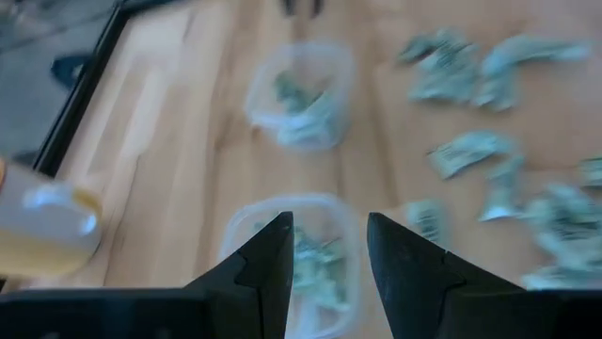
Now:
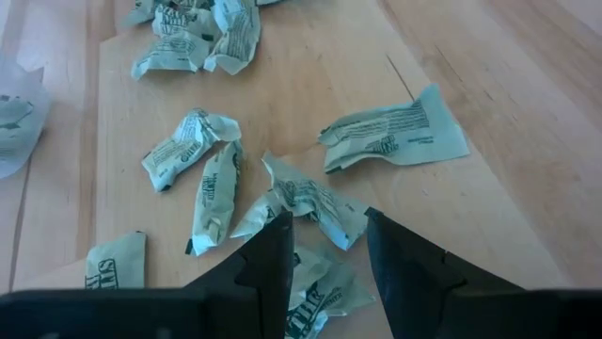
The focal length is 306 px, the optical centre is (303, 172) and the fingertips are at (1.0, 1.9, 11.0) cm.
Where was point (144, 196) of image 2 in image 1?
[434, 177]
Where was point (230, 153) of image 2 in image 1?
[518, 162]
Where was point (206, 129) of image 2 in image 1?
[495, 143]
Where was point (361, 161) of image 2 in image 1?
out of view
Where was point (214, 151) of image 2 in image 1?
[501, 158]
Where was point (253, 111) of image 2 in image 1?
[518, 136]
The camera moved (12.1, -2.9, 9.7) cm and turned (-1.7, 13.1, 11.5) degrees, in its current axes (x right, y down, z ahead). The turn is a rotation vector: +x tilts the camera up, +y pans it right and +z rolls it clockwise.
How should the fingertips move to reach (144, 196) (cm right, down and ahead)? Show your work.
Same point in image 1: (434, 177)
Lens distortion: small
Corrected for the turn = (434, 177) rotated by (1.7, -13.1, -11.5) degrees = (356, 150)
Shift in x = 356 - 144 = 212 px
Pixels from centre = 356 - 303 = 53 px
Depth = (focal length * move right - pixels from centre * move ahead) / shift = (306 * 12.1 - 53 * 9.7) / 212 = (3702.6 - 514.1) / 212 = 3188.5 / 212 = 15.0 cm
Right of the camera = (x - centre x) * depth / focal length = (144 - 303) * 15.0 / 306 = -7.8 cm
Down from the camera = (y - centre y) * depth / focal length = (196 - 172) * 15.0 / 306 = 1.2 cm
Offset = (right, down, depth) - fingertips = (-7.8, 1.2, 15.0) - (1.0, 1.9, 11.0) = (-8.8, -0.7, 4.0) cm
Between the fingers? no
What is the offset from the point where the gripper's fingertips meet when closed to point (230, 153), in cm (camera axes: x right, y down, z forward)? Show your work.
Same point in image 1: (518, 162)
Lens distortion: small
Corrected for the turn = (518, 162) rotated by (1.7, -13.1, -11.5) degrees = (421, 123)
Shift in x = 421 - 230 = 191 px
Pixels from centre = 421 - 303 = 118 px
Depth = (focal length * move right - pixels from centre * move ahead) / shift = (306 * 12.1 - 118 * 9.7) / 191 = (3702.6 - 1144.6) / 191 = 2558 / 191 = 13.4 cm
Right of the camera = (x - centre x) * depth / focal length = (230 - 303) * 13.4 / 306 = -3.2 cm
Down from the camera = (y - centre y) * depth / focal length = (153 - 172) * 13.4 / 306 = -0.8 cm
Offset = (right, down, depth) - fingertips = (-3.2, -0.8, 13.4) - (1.0, 1.9, 11.0) = (-4.2, -2.7, 2.4) cm
Between the fingers? no
